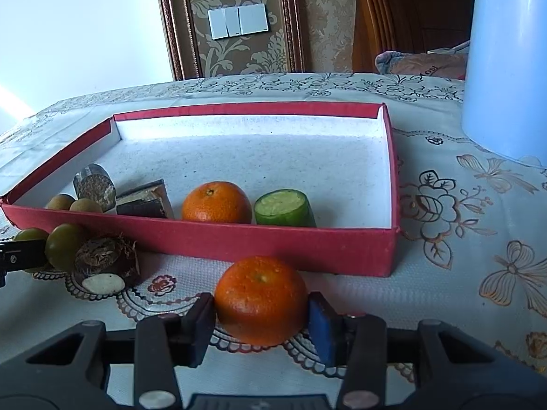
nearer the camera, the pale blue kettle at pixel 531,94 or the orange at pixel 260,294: The orange.
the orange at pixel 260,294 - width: 3.6 cm.
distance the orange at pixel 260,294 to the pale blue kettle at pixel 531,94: 30.4 cm.
